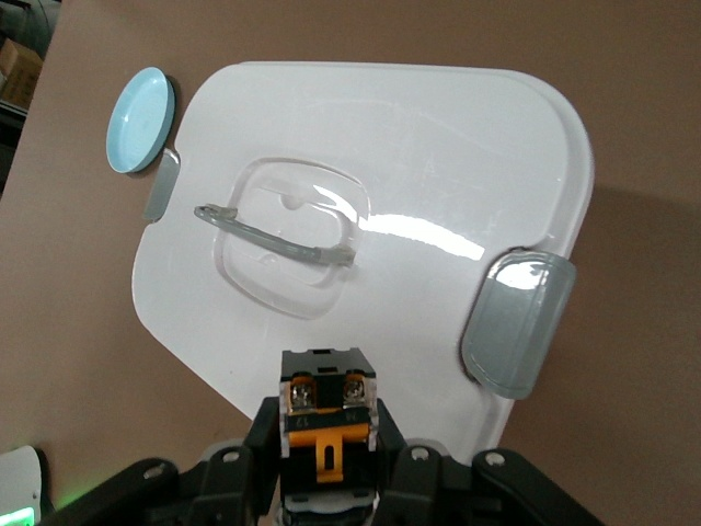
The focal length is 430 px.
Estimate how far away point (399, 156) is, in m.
0.238
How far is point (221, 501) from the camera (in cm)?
9.0
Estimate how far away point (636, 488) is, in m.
0.274
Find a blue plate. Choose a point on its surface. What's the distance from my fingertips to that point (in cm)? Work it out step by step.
Where the fingertips would meet: pixel (325, 419), depth ≈ 16.4 cm
Blue plate: pixel (145, 109), depth ≈ 71.3 cm
Forward = object depth − fingertip depth = 71.3 − 16.4 = 54.9 cm
Right of the fingertips ≈ -34.2 cm
Down from the fingertips ≈ -32.3 cm
Distance = √(forward² + right² + down²) = √(54.9² + (-34.2)² + (-32.3)²) = 72.3 cm
